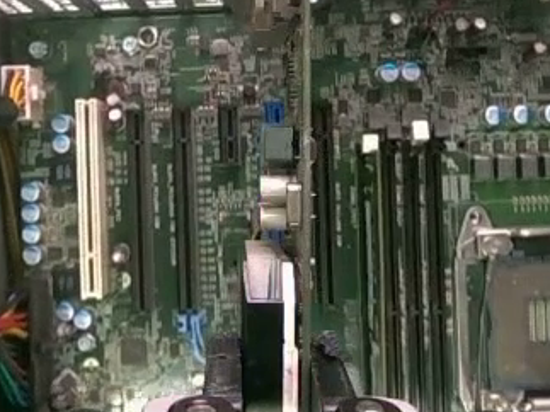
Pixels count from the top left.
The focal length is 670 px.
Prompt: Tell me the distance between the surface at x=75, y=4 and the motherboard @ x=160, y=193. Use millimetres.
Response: 89 millimetres.

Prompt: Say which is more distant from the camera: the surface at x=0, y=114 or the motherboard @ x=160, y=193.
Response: The motherboard @ x=160, y=193.

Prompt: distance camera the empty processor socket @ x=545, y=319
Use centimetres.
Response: 30.8 centimetres.

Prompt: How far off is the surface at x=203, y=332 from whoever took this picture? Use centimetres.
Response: 30.2 centimetres.

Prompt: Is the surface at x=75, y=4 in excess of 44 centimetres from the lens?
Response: No.

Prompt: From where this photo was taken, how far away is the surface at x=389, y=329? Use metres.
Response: 0.303 metres.

